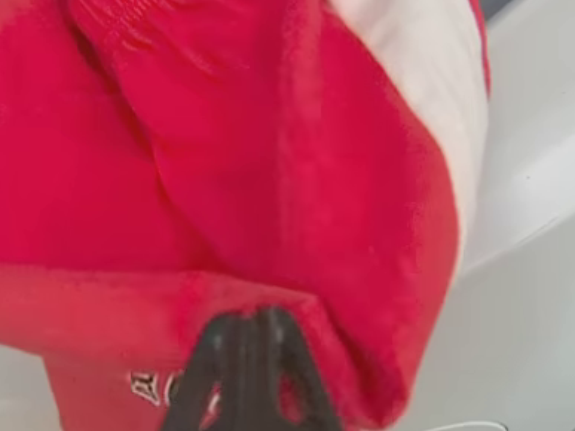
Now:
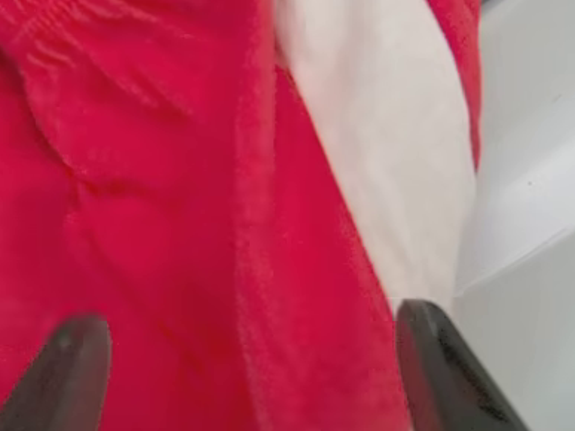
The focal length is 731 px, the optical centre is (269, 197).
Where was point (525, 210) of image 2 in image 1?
[520, 200]
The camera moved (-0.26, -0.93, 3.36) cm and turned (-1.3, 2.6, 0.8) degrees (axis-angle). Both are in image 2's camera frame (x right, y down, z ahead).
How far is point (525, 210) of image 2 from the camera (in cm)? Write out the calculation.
Same point in image 1: (520, 200)
Lens distortion: small
Without the rotation = (520, 200) rotated by (1.3, -2.6, -0.8) degrees = (483, 180)
Disparity in x = 483 - 525 = -42 px
Pixels from centre = 483 - 269 = 214 px
Depth = (focal length * move right - pixels from centre * move ahead) / disparity = (731 * (-0.26) - 214 * 3.36) / (-42) = (-190.06 - 719.04) / (-42) = -909.1 / (-42) = 21.6 cm
